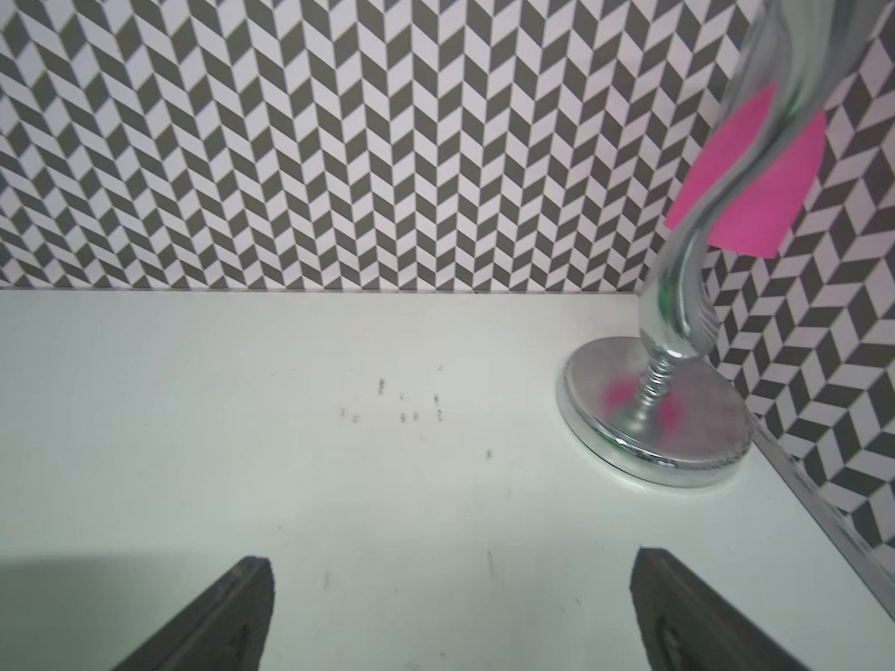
Estimate the left/right move needed to align the gripper with the chrome stand @ (x=659, y=417). Give it in cm.
right: 18.1 centimetres
tcp to the chrome stand @ (x=659, y=417) along the approach axis, how far
Give it in cm.
18.4 centimetres
